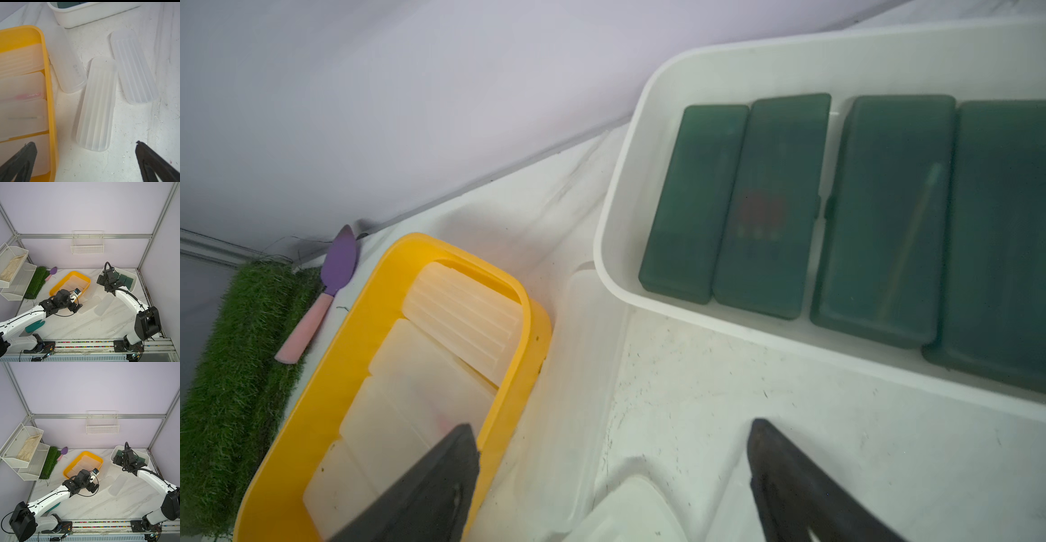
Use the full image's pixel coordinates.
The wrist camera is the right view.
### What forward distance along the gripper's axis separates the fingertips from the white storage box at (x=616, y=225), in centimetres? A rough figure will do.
In the gripper's forward direction, the gap from the tips to the white storage box at (x=616, y=225) measures 21 centimetres.

